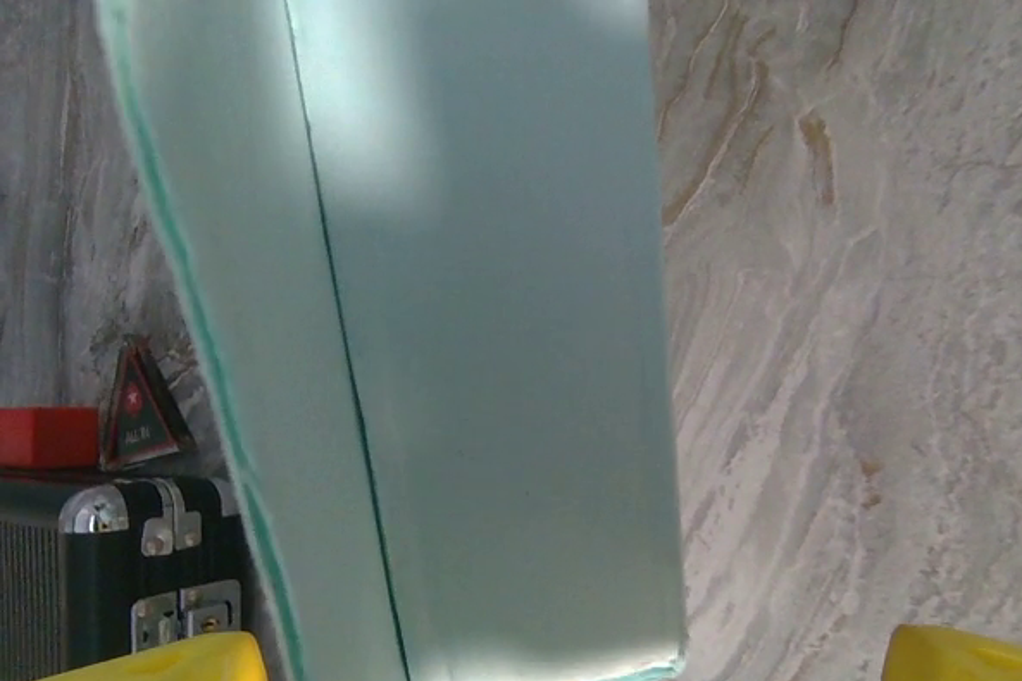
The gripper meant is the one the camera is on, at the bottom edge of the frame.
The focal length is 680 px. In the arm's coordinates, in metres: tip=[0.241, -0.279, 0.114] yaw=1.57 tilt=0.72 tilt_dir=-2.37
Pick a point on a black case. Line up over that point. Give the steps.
Black case: at (116, 564)
Going straight down, the gripper lands at: (766, 564)
Error right in the image ≈ -0.204 m
Error up in the image ≈ -0.009 m
Image right, in the arm's axes = (cos(yaw), sin(yaw)) = (cos(1.57), sin(1.57)) = (0.001, 1.000)
Image up, in the arm's axes = (-sin(yaw), cos(yaw)) = (-1.000, 0.001)
Move = error right * image right + error up * image up = -0.204 * (0.001, 1.000) + (-0.009) * (-1.000, 0.001) = (0.009, -0.204) m
Goal = tip + move = (0.241, -0.279) + (0.009, -0.204) = (0.250, -0.483) m
Distance to move = sqrt(0.009^2 + (-0.204)^2) = 0.204 m
Lined up before moving (within 0.02 m)? 0.204 >= 0.02, so no
